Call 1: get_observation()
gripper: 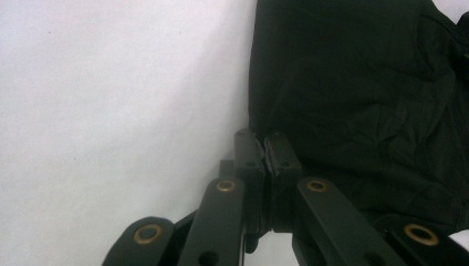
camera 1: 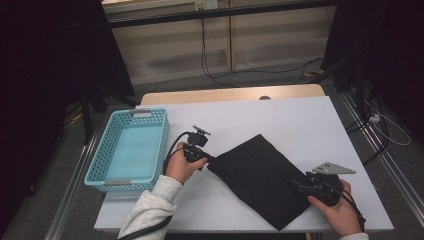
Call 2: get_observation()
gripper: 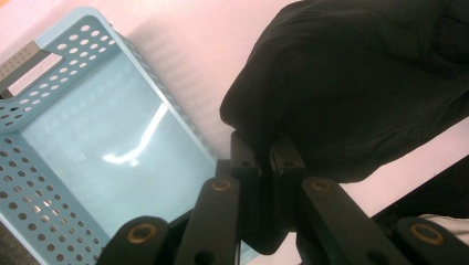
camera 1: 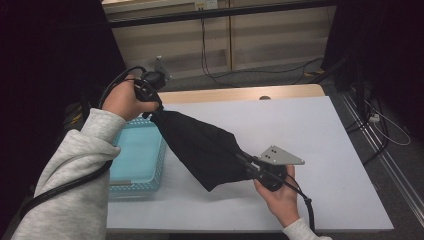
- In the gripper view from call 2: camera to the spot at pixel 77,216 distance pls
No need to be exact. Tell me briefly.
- I'd say 30 centimeters.
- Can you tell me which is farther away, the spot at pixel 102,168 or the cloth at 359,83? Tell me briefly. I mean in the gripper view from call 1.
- I think the cloth at 359,83.
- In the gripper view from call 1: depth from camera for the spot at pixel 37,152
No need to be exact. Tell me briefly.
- Roughly 10 centimeters.
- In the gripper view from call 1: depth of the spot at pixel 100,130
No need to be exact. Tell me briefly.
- Roughly 11 centimeters.
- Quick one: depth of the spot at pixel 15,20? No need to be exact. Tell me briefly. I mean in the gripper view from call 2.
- The spot at pixel 15,20 sits about 29 centimeters away.
